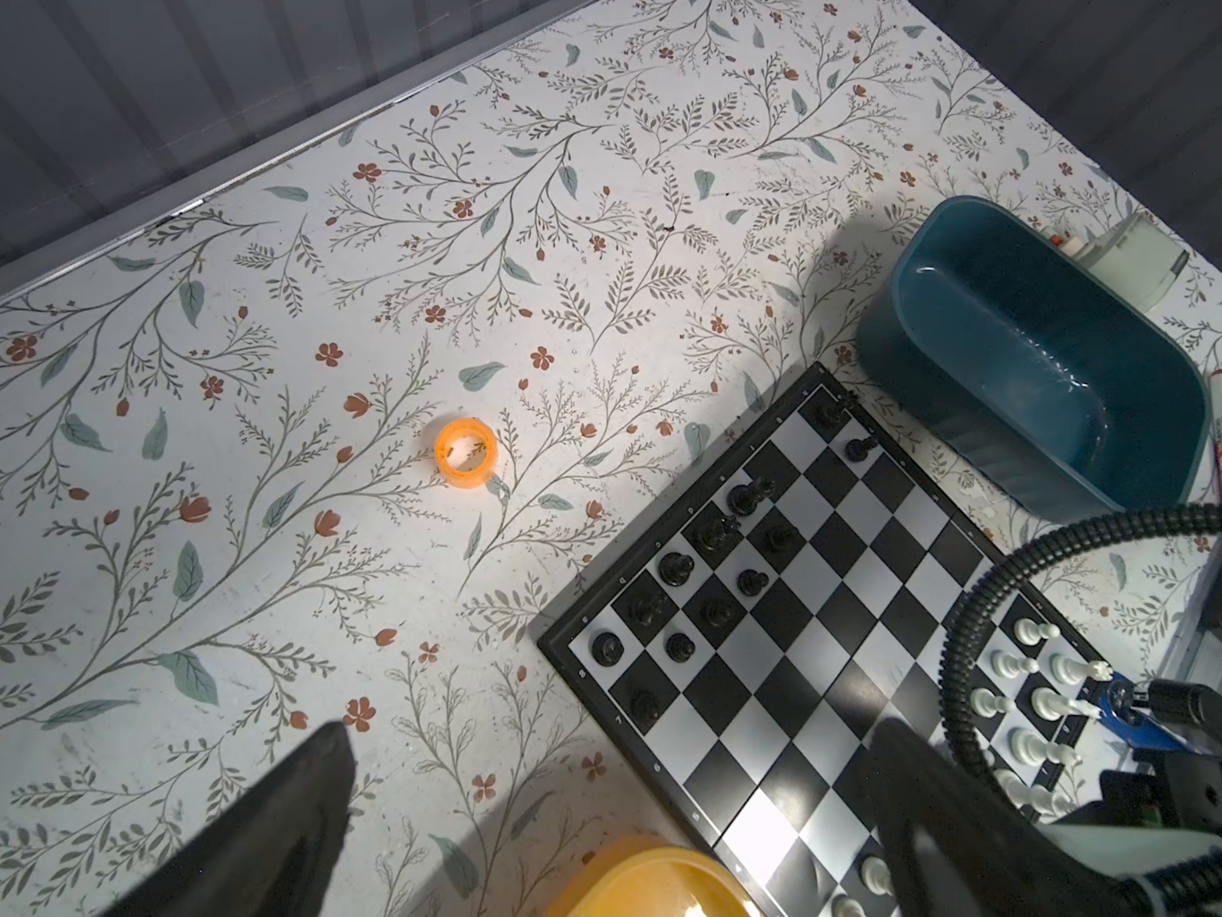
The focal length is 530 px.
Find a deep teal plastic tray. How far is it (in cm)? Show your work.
Pixel: (1016, 357)
Opposite edges: (973, 463), (1110, 290)
Apparent span = sqrt((1110 - 973)**2 + (463 - 290)**2) = 221 px
Physical span ~ 17.1 cm
Depth = focal length * physical span / apparent span = 530 * 17.1 / 221 = 41.0 cm
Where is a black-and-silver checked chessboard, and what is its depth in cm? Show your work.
Pixel: (824, 658)
Opposite edges: (672, 811), (971, 523)
Apparent span = sqrt((971 - 672)**2 + (811 - 523)**2) = 415 px
Physical span ~ 27.8 cm
Depth = focal length * physical span / apparent span = 530 * 27.8 / 415 = 35.5 cm
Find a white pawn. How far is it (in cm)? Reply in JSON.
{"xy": [1032, 633], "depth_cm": 35.2}
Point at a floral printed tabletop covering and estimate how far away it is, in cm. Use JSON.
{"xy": [181, 561], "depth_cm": 30.2}
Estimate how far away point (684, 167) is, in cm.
45.8
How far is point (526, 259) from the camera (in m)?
0.40
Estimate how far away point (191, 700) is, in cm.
28.3
